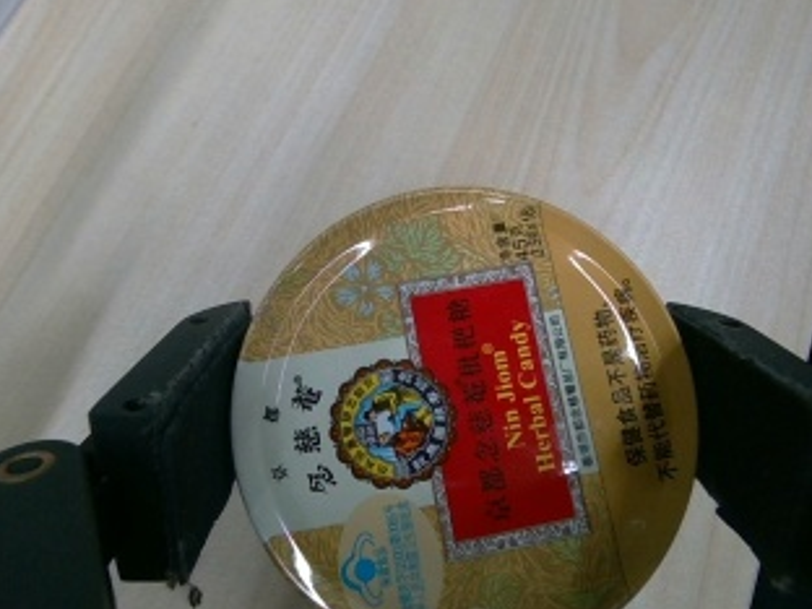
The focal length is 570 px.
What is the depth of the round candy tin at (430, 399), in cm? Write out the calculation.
Real span ≈ 6.5 cm
Opposite edges: (235, 399), (693, 399)
Span in the image = 693 - 235 = 458 px
Distance = focal length · real span / span in the image = 570 · 6.5 / 458 = 8.1 cm
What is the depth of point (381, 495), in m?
0.077
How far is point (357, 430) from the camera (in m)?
0.078
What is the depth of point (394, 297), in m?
0.080
